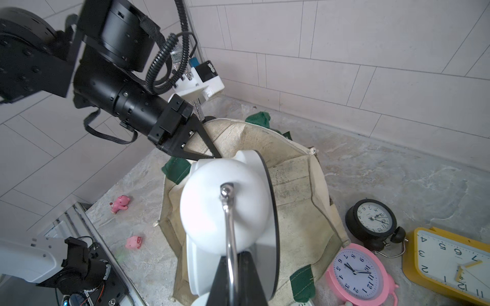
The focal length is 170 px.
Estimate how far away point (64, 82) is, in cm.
20.3
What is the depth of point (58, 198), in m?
0.60
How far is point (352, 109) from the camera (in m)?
0.56
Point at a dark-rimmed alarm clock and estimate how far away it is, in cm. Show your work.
Pixel: (370, 218)
Endpoints: (363, 243), (393, 213)
Size in the image = √((393 − 363)² + (243 − 213)²) = 42 px
Real size ≈ 9.1 cm
Depth = focal length × real size / size in the image = 170 × 9.1 / 42 = 36.8 cm
